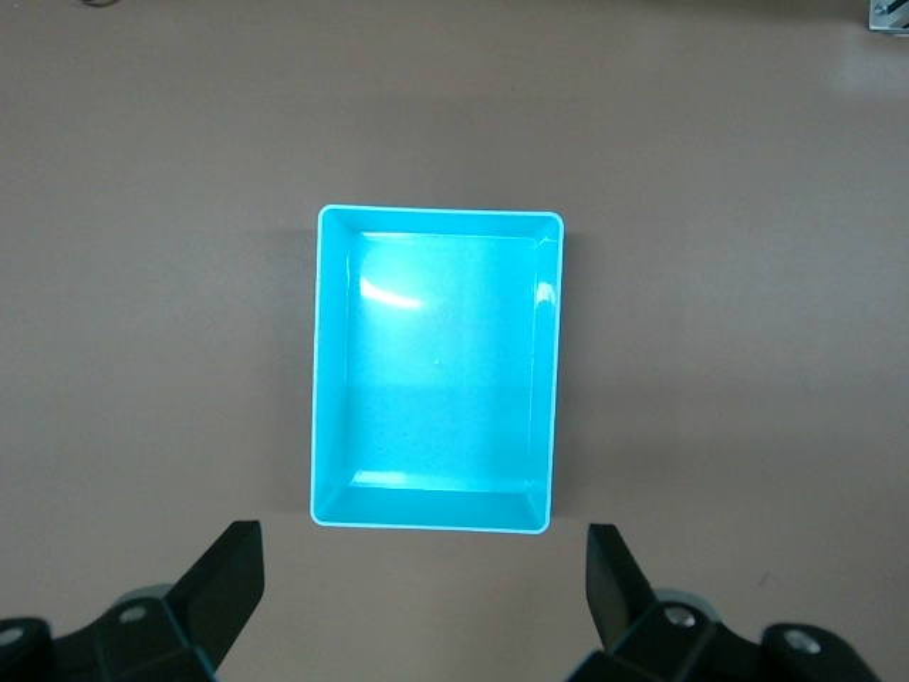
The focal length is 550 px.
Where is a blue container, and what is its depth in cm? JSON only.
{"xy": [433, 370], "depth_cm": 64.6}
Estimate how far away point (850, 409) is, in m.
0.65
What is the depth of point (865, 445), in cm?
65.1
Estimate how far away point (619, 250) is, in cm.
64.0
